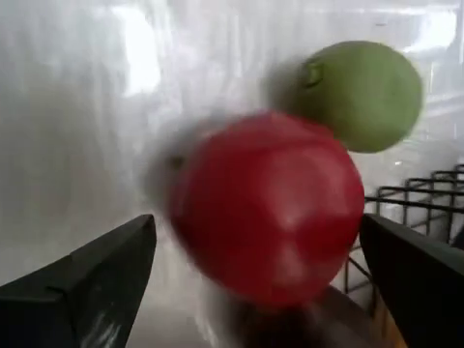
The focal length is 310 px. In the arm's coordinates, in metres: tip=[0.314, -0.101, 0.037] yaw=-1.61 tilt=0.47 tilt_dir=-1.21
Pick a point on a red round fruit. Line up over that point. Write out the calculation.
Red round fruit: pixel (267, 202)
Where the gripper would land: (259, 229)
Offset right in the image ≈ -0.008 m (measured parallel to the ground, though from here the point appears right of the landing spot)
Offset up in the image ≈ 0.015 m
Image right, in the arm's axes = (cos(yaw), sin(yaw)) = (cos(-1.61), sin(-1.61)) = (-0.039, -0.999)
Image up, in the arm's axes = (-sin(yaw), cos(yaw)) = (0.999, -0.039)
Move = offset right × image right + offset up × image up = -0.008 × (-0.039, -0.999) + 0.015 × (0.999, -0.039) = (0.015, 0.007) m
Target = tip + move = (0.314, -0.101) + (0.015, 0.007) = (0.329, -0.094) m
Length of the move = √(0.015² + 0.007²) = 0.017 m
Lined up before the move (within 0.02 m)? 0.017 < 0.02, so yes
